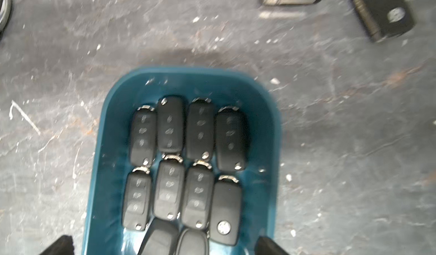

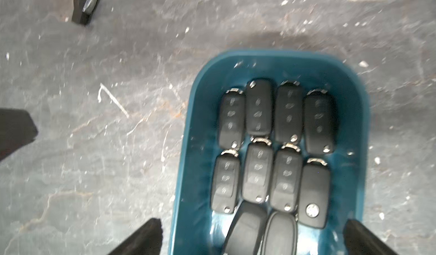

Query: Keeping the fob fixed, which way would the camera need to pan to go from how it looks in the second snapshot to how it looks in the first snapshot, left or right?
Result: Right.
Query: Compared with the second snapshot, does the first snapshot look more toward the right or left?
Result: Right.
